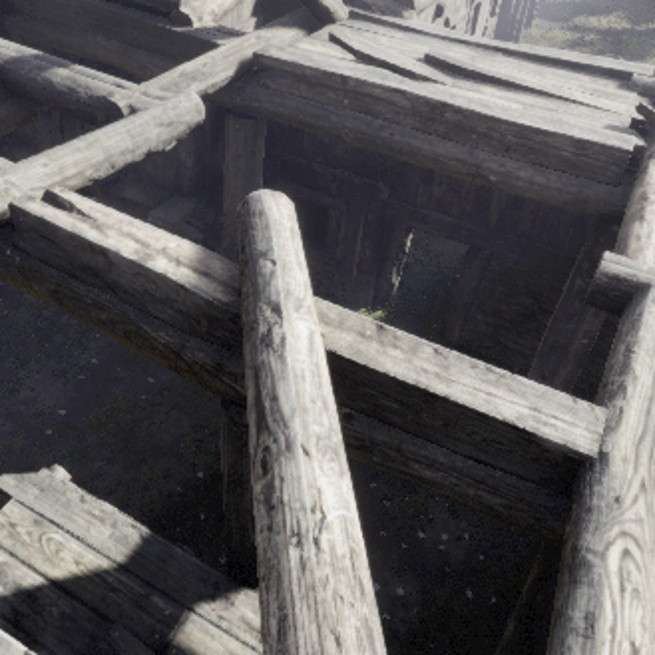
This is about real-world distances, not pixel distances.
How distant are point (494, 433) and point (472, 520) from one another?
6.44m

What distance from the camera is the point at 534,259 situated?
34.0 feet

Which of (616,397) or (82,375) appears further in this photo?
(82,375)

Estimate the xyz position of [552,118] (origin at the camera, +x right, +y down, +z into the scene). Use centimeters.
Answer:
(236, -223, 669)

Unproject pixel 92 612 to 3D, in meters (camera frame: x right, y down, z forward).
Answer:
(-2.00, 2.38, 5.52)

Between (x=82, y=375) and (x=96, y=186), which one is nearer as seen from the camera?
(x=96, y=186)

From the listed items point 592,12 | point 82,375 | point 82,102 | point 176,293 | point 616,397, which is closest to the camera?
point 616,397

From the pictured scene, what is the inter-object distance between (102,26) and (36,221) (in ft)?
16.7

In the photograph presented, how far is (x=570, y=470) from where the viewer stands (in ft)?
11.8

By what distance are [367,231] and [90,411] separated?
18.3 feet

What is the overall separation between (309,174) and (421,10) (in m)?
3.23

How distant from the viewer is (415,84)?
7012 mm

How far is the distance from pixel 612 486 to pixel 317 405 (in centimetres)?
151

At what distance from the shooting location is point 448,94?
22.6 ft

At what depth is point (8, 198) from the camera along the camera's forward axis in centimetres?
468

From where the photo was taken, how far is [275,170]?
11092mm

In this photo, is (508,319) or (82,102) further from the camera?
(508,319)

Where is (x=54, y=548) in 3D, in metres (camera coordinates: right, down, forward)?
(-2.50, 1.99, 5.87)

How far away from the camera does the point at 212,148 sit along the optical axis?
9.48 metres

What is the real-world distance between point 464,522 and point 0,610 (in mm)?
6280

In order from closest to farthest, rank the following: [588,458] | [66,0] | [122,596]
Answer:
[588,458], [122,596], [66,0]

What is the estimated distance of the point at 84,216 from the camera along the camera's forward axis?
4559 mm

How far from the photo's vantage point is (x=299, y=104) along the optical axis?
7501 millimetres
